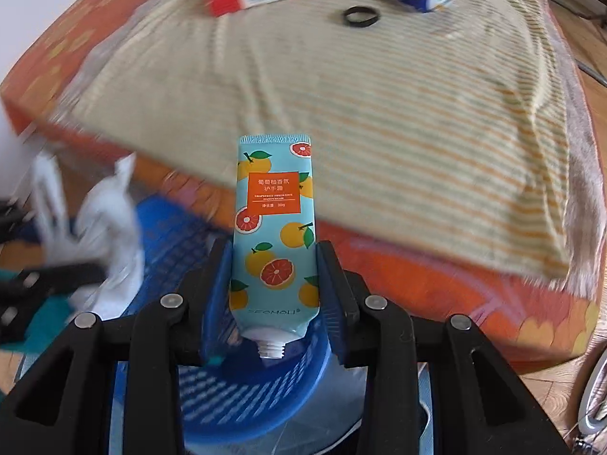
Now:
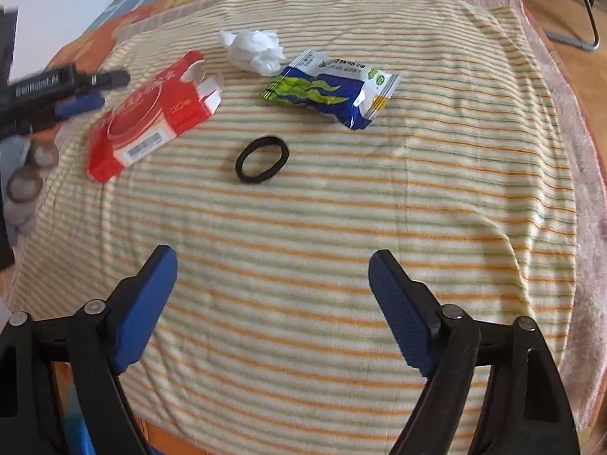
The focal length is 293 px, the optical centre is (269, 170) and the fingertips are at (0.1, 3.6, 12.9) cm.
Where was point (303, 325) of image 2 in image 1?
[390, 101]
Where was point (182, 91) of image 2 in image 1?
out of view
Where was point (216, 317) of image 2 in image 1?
[322, 90]
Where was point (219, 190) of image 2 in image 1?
[327, 27]
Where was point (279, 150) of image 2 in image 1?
[372, 16]
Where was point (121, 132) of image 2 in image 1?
out of view
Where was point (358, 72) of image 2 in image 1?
out of view
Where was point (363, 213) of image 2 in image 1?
[428, 56]
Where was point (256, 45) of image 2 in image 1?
out of view
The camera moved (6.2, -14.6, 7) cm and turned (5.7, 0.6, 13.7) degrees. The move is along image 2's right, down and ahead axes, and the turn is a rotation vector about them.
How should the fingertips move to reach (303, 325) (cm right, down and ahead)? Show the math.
In image 1: (390, 101)
Lens distortion: too large to triangulate
Estimated depth ≈ 15.5 cm
Right of the camera ≈ 2.0 cm
Down from the camera ≈ 9.2 cm
Offset = (right, down, depth) - fingertips = (2.0, 9.2, 15.5) - (0.1, 3.6, 12.9) = (1.9, 5.6, 2.6) cm
Would the fingertips close on that exact spot? no
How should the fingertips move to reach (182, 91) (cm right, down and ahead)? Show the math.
In image 1: out of view, so can't triangulate
Estimated depth ≈ 25.2 cm
Right of the camera ≈ -7.9 cm
Down from the camera ≈ -7.2 cm
Offset = (right, down, depth) - fingertips = (-7.9, -7.2, 25.2) - (0.1, 3.6, 12.9) = (-8.0, -10.8, 12.3) cm
Would the fingertips close on that exact spot? no
